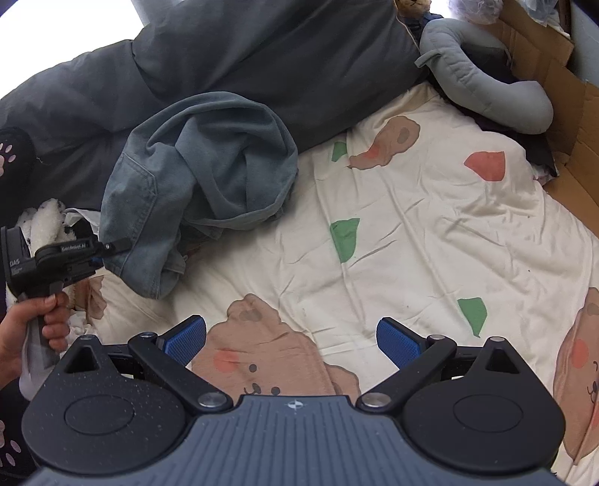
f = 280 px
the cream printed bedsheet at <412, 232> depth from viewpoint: 13.8 inches.
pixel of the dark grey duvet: <262, 56>
